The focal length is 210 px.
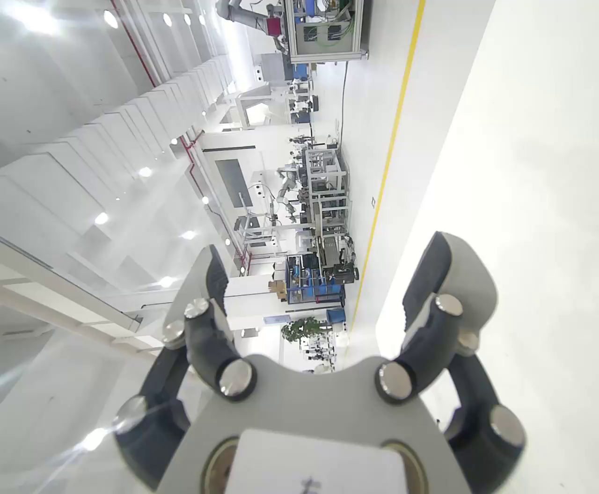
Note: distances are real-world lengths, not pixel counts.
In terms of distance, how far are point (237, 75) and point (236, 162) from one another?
2.35m

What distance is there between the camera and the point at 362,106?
2.83m

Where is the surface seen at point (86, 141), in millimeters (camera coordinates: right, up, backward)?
(-3020, 1177, -2724)

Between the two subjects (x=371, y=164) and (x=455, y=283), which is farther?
(x=371, y=164)

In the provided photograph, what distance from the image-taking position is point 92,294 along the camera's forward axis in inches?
142.94

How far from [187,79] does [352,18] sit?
3.68 metres

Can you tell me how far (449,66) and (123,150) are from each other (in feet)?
13.73

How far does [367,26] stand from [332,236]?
356.0 cm

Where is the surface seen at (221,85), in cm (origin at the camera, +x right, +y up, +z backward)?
(-243.1, 367.5, -526.8)

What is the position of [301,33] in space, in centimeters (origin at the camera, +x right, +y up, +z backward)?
(-17.9, 222.0, -234.1)

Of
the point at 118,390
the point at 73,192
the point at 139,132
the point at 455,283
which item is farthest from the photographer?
the point at 118,390

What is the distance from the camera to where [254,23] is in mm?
2548

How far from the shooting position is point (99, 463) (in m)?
3.42

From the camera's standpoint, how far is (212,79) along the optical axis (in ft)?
16.17

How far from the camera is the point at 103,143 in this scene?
114.08 inches

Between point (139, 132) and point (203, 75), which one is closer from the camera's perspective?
point (139, 132)

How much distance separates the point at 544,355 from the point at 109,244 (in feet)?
16.35

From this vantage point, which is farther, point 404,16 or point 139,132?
point 139,132

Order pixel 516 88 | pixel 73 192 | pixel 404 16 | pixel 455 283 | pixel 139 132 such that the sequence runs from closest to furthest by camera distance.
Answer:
pixel 455 283, pixel 516 88, pixel 404 16, pixel 73 192, pixel 139 132

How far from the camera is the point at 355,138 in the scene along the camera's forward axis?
130.56 inches

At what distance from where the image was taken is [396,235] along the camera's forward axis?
7.338 ft

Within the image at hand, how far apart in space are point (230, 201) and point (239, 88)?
10.669ft

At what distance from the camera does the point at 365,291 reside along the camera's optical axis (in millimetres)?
3720
